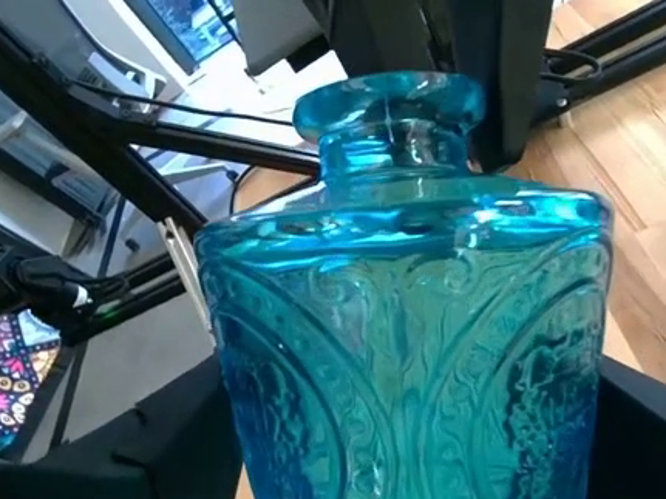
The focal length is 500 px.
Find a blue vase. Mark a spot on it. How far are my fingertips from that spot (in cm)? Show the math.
Where the fingertips would meet: pixel (400, 362), depth ~ 10.9 cm
Blue vase: pixel (405, 286), depth ~ 6.4 cm
Ahead = object depth - fingertip depth = 6.4 - 10.9 = -4.5 cm
Right of the fingertips ~ -0.4 cm
Down from the fingertips ~ -1.7 cm
Straight-line distance = sqrt(ahead**2 + right**2 + down**2) = sqrt((-4.5)**2 + (-0.4)**2 + (-1.7)**2) = 4.8 cm
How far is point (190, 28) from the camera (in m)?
3.298
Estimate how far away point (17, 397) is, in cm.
190.8
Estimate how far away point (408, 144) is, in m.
0.080
